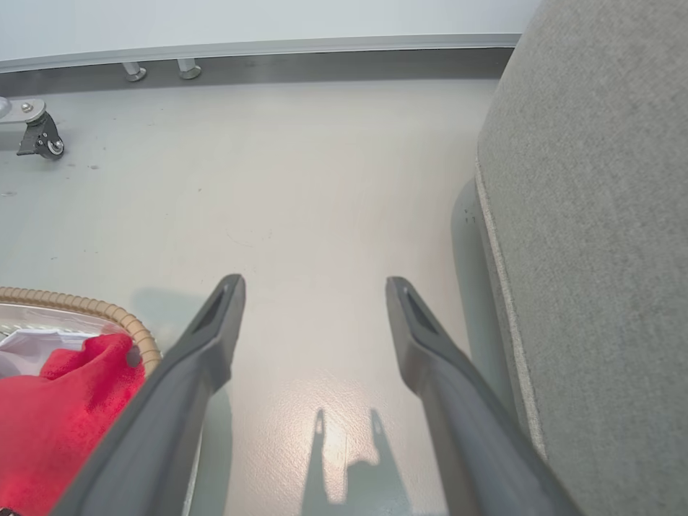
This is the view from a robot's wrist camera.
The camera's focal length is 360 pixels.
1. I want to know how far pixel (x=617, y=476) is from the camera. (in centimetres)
15.6
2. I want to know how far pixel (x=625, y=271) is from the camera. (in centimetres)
15.7
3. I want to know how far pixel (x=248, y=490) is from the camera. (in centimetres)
30.1
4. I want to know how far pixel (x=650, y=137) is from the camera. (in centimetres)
14.9
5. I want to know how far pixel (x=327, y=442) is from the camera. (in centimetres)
32.1
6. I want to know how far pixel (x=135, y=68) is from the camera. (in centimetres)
56.7
